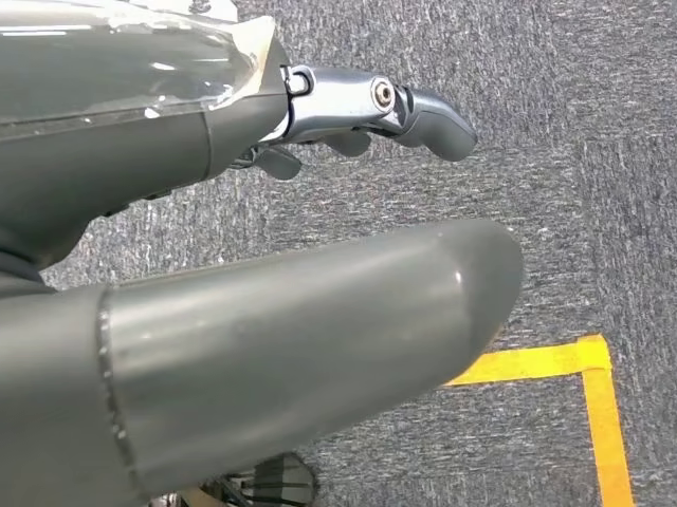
From where the picture was taken, point (651, 193) is about 0.449m away.
From where the picture was taken, point (595, 169) is about 0.449m away.
In this image, the depth of point (590, 31) is roughly 0.485m.
